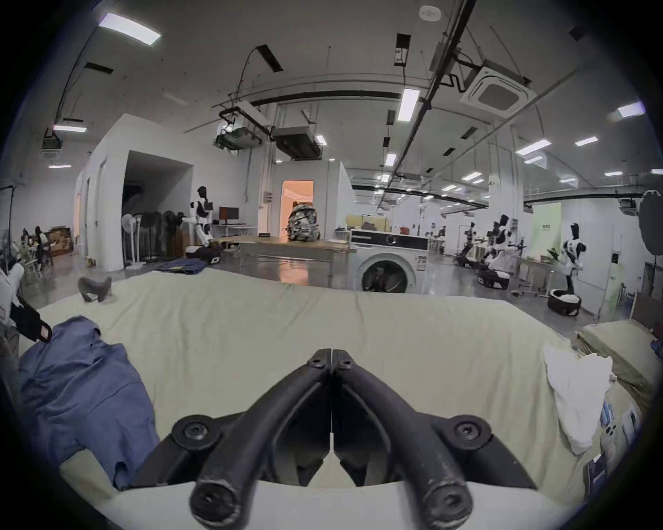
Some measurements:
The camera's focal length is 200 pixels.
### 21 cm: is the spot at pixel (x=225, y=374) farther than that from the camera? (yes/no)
yes

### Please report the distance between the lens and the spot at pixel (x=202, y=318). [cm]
about 49.3 cm

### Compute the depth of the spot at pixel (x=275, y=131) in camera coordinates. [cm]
about 456.9 cm

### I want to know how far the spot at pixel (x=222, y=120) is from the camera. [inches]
about 173.3 in

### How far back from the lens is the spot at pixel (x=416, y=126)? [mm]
about 3795 mm

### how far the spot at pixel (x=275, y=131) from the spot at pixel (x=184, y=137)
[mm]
about 2494 mm

